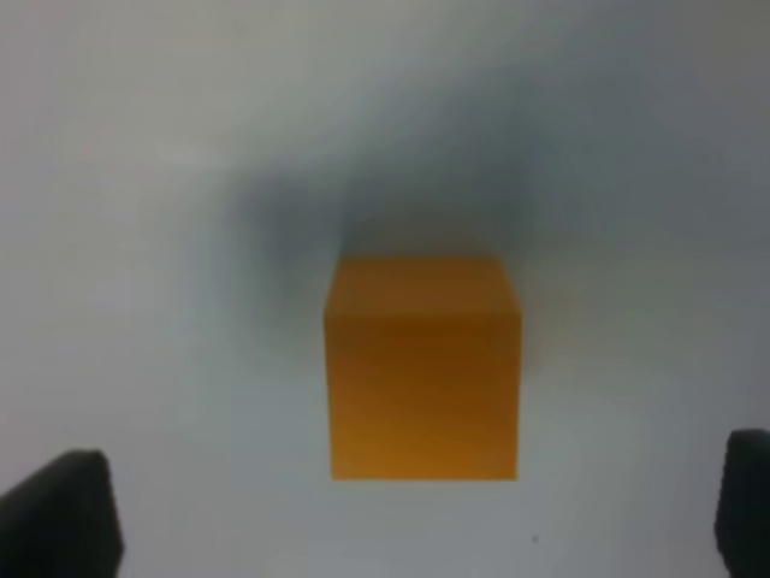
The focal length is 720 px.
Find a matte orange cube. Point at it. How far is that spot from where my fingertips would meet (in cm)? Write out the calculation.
Where the fingertips would meet: at (410, 479), depth ≈ 12.0 cm
Matte orange cube: at (422, 367), depth ≈ 14.7 cm
Forward = object depth − fingertip depth = 14.7 − 12.0 = 2.7 cm
Right of the fingertips ≈ 0.4 cm
Down from the fingertips ≈ -1.6 cm
Straight-line distance = √(forward² + right² + down²) = √(2.7² + 0.4² + (-1.6)²) = 3.2 cm
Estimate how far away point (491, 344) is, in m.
0.145
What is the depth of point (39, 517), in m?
0.097
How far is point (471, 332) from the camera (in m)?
0.144
